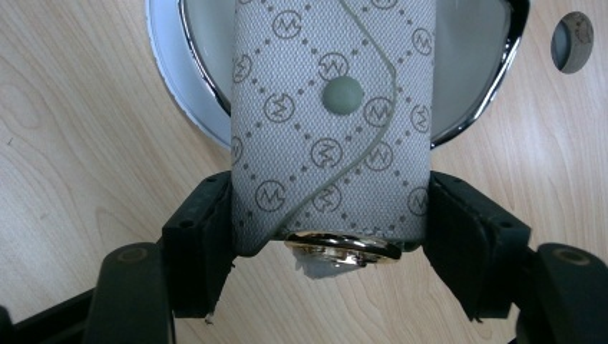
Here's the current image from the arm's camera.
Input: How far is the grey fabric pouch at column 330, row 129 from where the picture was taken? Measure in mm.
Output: ~82 millimeters
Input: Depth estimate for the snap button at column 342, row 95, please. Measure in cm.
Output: ~8.0 centimeters
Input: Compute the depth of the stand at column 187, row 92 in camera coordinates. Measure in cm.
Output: ~16.9 centimeters
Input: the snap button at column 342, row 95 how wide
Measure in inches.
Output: ~0.4 inches
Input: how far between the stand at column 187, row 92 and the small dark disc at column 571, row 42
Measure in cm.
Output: ~32.2 centimeters
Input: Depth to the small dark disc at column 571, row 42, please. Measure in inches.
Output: ~10.7 inches
